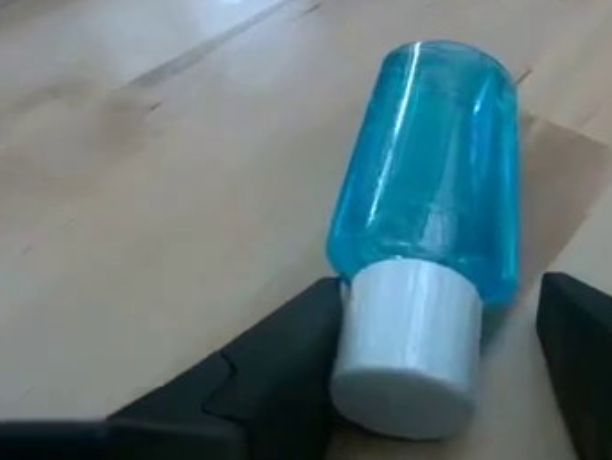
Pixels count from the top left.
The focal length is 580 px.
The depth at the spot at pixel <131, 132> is 14 centimeters.
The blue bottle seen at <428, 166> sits 10 centimeters from the camera.
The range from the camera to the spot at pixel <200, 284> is 10 centimeters.
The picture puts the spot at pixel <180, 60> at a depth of 15 centimeters.
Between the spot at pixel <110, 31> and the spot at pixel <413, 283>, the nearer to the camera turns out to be the spot at pixel <413, 283>.
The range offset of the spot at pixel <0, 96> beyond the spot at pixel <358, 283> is 6 centimeters.
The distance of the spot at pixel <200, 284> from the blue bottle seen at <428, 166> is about 4 centimeters.
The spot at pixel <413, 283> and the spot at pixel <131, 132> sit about 8 centimeters from each other.
